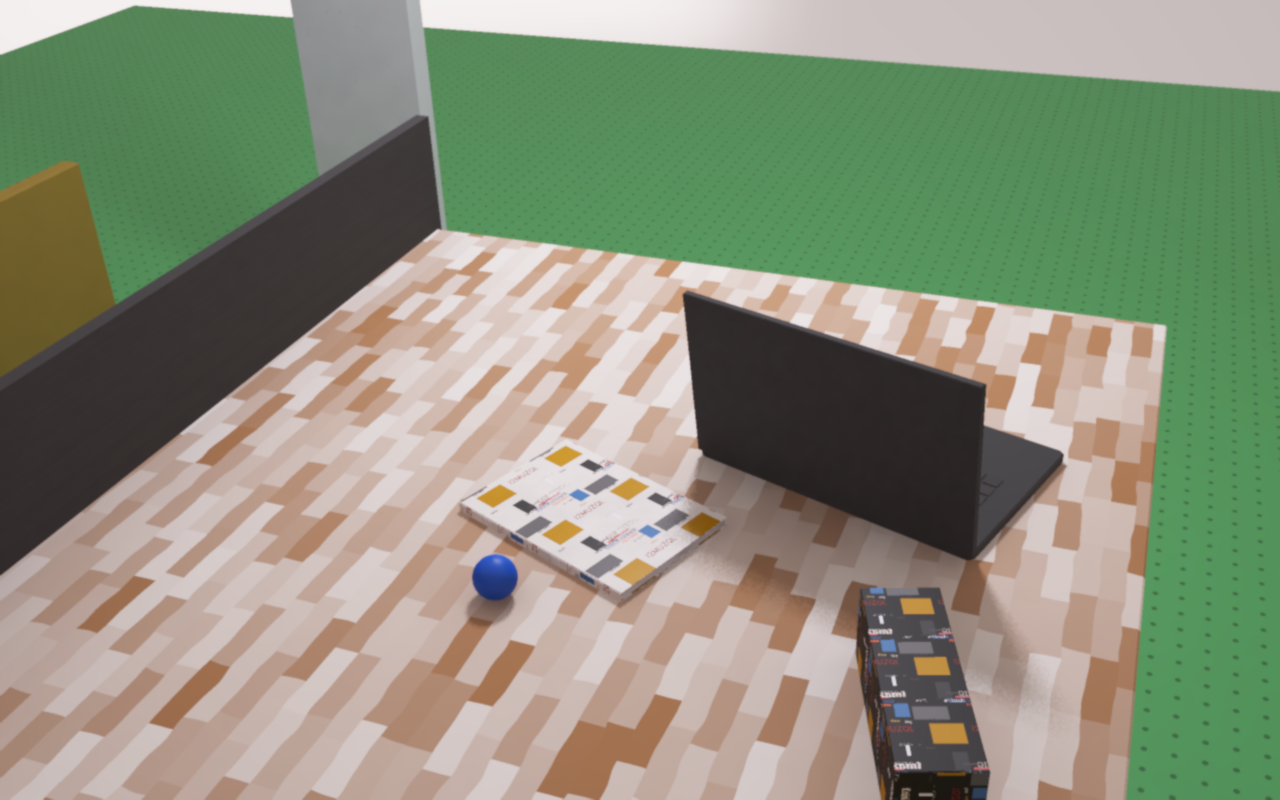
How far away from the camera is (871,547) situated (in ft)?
4.175

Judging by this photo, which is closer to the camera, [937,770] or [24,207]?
[937,770]

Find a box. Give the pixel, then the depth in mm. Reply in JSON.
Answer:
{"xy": [917, 698], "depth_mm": 990}

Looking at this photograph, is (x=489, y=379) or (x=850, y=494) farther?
(x=489, y=379)

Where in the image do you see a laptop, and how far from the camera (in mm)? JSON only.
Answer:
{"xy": [856, 428], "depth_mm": 1247}

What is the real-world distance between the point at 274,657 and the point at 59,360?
0.396 m

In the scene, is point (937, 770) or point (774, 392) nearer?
point (937, 770)

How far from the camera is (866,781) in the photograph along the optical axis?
101.7 centimetres

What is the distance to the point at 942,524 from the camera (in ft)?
4.076

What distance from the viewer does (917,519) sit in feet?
4.135

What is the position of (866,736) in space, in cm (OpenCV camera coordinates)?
(18.4, 27.3, 105.8)

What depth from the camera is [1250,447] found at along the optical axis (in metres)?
2.782

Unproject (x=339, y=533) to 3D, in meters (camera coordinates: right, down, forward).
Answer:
(-0.304, 0.135, 1.319)

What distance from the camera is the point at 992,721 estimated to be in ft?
3.504

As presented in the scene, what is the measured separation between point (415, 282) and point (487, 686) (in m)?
0.833

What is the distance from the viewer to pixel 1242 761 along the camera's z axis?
6.657 ft

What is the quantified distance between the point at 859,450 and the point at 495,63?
447.3 centimetres

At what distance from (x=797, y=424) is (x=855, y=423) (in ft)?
0.235

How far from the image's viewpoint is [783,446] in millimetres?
1327
